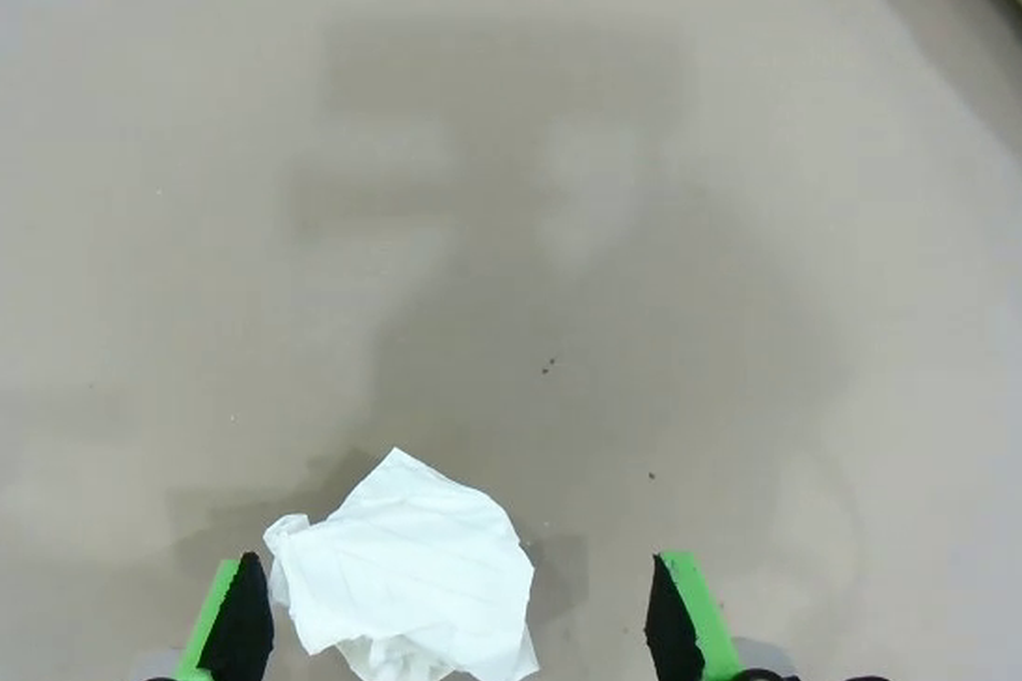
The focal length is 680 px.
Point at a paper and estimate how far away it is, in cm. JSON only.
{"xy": [414, 579], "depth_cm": 12.9}
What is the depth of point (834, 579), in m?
0.166
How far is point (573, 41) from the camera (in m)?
0.133
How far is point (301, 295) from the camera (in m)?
0.146
